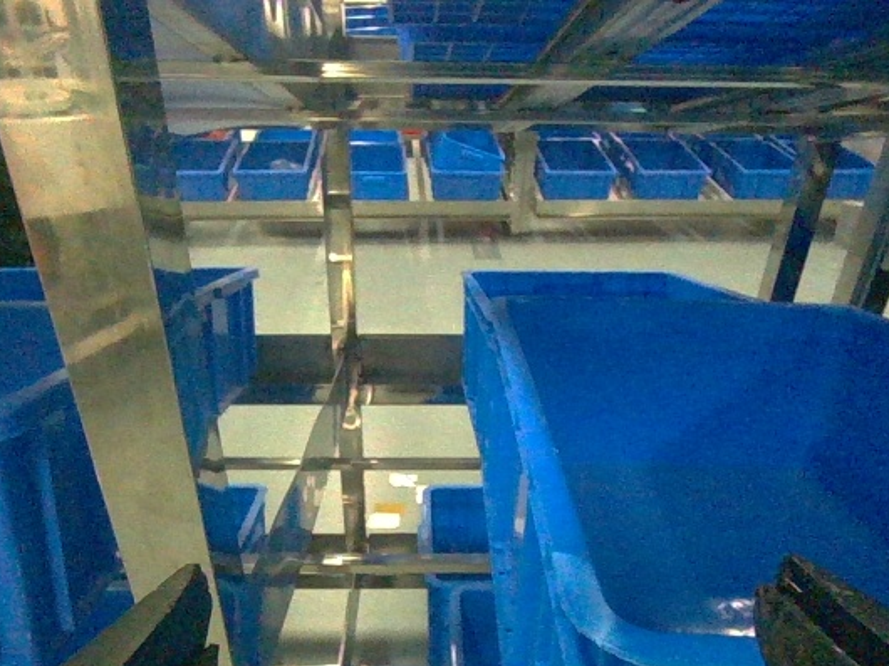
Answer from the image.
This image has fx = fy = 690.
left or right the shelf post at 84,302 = Left.
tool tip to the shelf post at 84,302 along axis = 13.9 centimetres.
